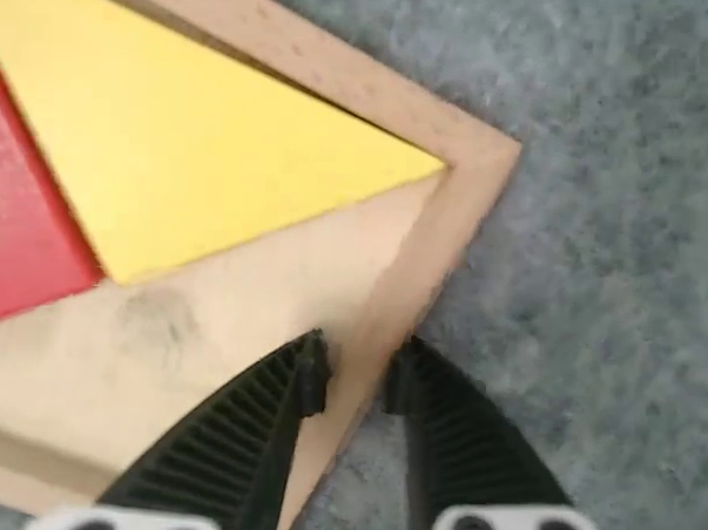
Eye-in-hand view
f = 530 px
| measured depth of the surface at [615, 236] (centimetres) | 11.8 |
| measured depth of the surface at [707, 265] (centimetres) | 12.1 |
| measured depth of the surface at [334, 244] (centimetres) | 11.5 |
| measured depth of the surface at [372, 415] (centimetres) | 13.1 |
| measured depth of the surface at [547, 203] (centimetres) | 11.5 |
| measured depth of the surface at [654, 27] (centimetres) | 10.6 |
